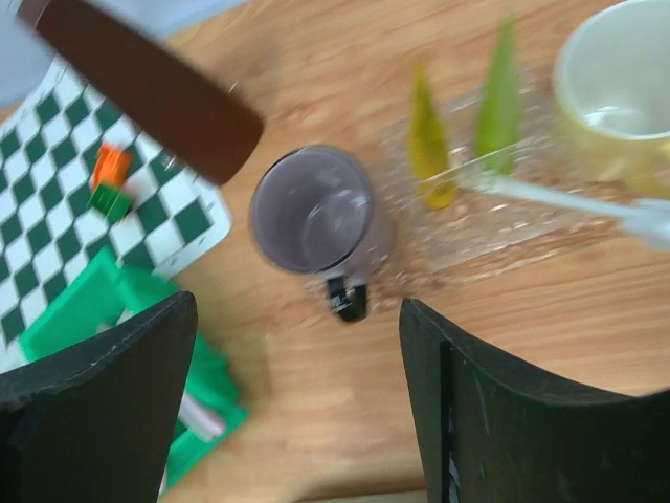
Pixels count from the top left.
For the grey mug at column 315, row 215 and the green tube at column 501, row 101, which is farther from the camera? From the camera's viewpoint, the farther of the grey mug at column 315, row 215 and the green tube at column 501, row 101 is the grey mug.
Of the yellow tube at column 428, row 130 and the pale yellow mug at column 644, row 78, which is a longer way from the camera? Of the yellow tube at column 428, row 130 and the pale yellow mug at column 644, row 78, the more remote from the camera is the pale yellow mug.
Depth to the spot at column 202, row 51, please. The picture puts the spot at column 202, row 51 at a depth of 0.479 m.
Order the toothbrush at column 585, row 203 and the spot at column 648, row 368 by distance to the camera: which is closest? Looking at the toothbrush at column 585, row 203 and the spot at column 648, row 368, the camera sits closer to the toothbrush at column 585, row 203.
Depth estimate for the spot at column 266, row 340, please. In camera coordinates, the spot at column 266, row 340 has a depth of 0.394 m.
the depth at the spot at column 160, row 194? The depth of the spot at column 160, row 194 is 0.459 m.
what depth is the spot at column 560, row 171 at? In this image, the depth of the spot at column 560, row 171 is roughly 0.339 m.
